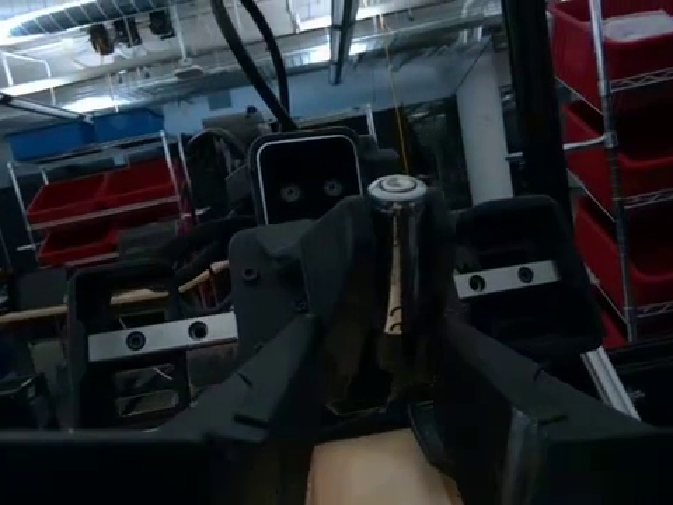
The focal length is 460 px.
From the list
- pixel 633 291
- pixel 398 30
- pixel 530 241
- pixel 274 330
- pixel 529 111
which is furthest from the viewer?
pixel 398 30

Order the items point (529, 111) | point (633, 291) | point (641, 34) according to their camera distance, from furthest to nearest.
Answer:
point (633, 291)
point (641, 34)
point (529, 111)

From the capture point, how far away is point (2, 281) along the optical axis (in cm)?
306.5

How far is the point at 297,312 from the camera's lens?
14.4cm

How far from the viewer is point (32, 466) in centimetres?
3.5

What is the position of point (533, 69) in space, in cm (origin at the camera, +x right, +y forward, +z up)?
(21.9, 51.1, 20.4)

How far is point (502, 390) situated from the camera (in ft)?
0.224

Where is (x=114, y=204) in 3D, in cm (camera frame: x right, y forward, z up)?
(-162.1, 325.2, 35.2)

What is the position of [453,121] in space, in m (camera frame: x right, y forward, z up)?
(1.125, 4.408, 1.263)

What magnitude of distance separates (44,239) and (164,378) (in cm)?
373.4

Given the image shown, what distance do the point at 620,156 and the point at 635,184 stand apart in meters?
0.094

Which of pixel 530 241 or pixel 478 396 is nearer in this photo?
pixel 478 396

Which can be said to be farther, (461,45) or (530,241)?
(461,45)

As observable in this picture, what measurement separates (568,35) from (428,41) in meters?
3.217

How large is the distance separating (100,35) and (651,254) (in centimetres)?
417.4

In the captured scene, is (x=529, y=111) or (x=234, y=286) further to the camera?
(x=529, y=111)

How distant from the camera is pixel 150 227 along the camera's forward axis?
318.9cm

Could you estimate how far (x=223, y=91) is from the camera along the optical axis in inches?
160.11

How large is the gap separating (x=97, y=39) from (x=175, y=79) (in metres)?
0.689

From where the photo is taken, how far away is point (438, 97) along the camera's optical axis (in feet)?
14.389

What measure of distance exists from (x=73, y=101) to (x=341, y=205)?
4659 mm

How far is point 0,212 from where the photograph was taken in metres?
3.723

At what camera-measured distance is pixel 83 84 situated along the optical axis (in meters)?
3.894
